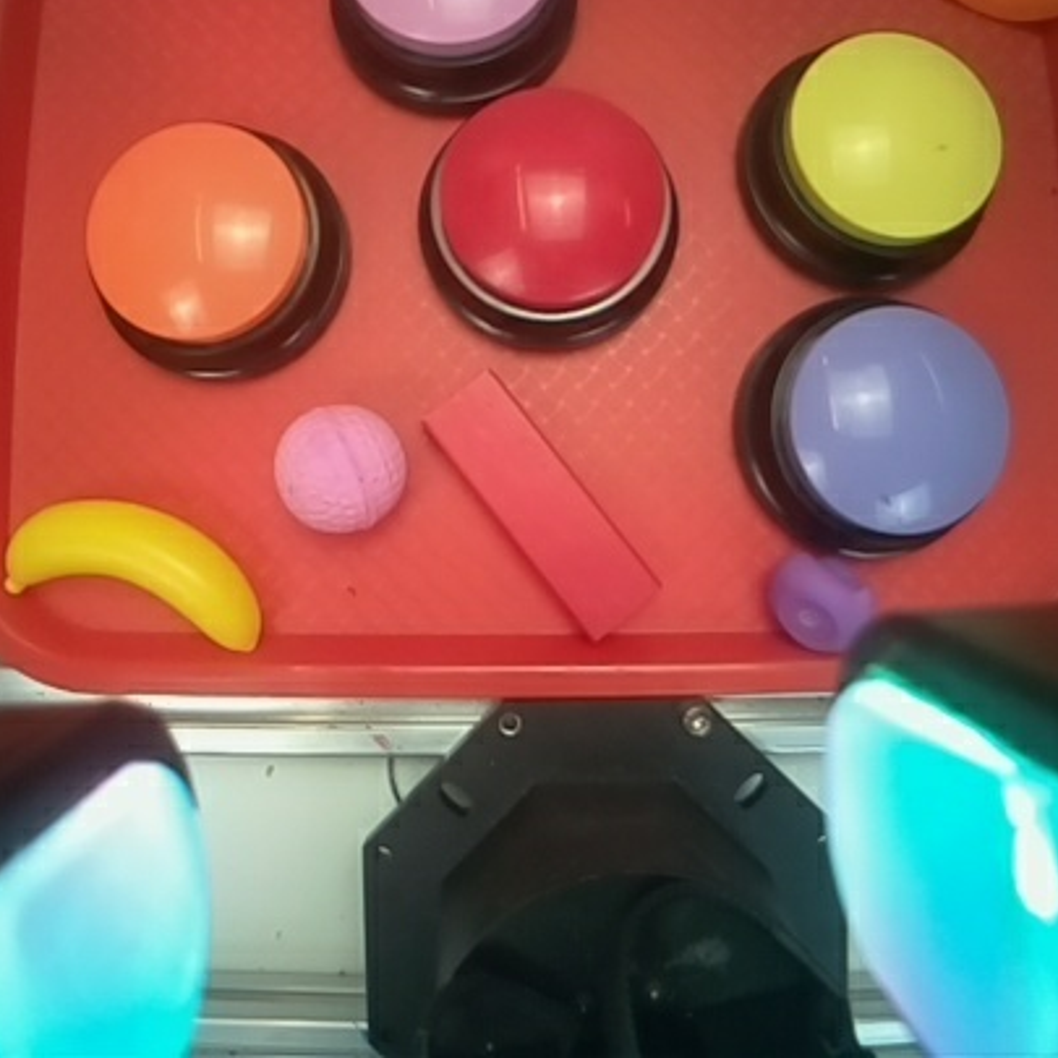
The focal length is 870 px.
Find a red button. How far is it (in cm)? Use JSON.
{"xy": [549, 197], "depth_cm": 25.9}
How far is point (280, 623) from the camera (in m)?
0.29
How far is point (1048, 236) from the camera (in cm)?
30.1
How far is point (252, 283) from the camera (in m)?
0.26
